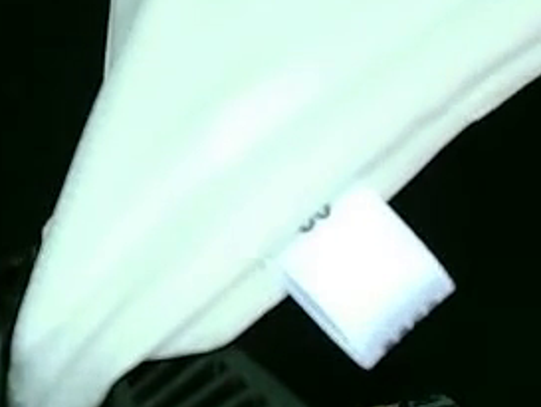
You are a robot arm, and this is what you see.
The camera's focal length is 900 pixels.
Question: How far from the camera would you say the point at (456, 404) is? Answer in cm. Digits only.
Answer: 27.3

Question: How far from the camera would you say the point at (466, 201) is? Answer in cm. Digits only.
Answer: 24.6

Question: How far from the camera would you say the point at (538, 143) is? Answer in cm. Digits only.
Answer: 24.2

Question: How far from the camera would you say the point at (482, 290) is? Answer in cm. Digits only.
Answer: 25.8

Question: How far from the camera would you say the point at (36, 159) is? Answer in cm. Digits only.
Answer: 20.9

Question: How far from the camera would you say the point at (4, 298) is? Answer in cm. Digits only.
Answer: 11.6

